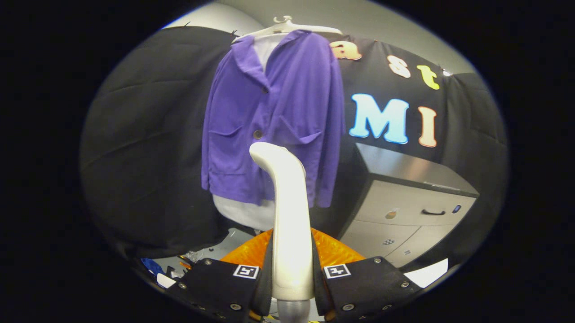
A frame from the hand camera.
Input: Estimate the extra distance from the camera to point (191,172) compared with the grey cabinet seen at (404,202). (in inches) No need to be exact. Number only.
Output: 20
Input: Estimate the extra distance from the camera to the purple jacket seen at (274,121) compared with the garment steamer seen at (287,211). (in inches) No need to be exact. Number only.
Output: 7
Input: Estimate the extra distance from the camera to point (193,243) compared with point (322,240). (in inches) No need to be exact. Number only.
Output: 29
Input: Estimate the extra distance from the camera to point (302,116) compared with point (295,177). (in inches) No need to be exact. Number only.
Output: 7
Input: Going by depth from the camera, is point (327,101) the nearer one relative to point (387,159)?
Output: yes
